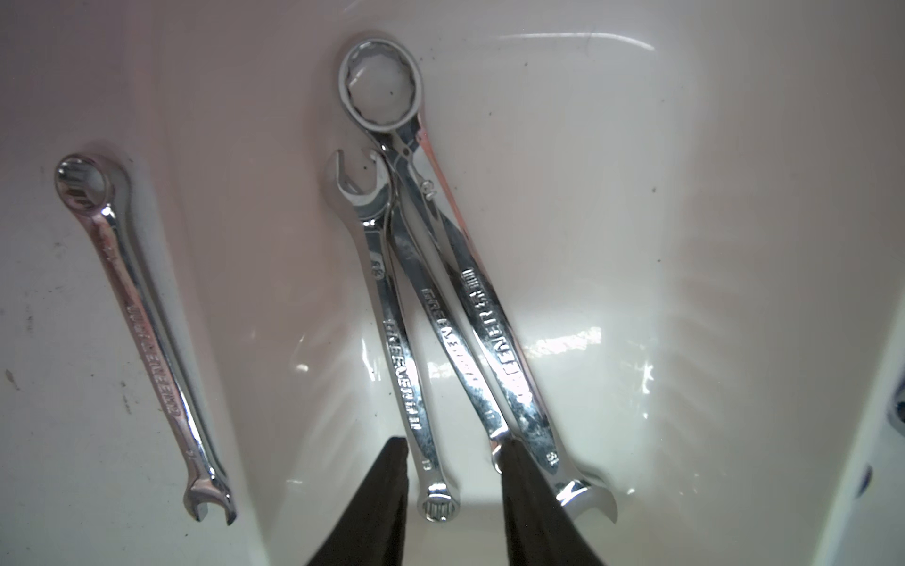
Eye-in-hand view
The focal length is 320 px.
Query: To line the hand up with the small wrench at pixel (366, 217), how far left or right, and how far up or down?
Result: left: 3.5 cm, up: 5.2 cm
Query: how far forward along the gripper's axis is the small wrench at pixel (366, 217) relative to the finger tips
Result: 6.1 cm
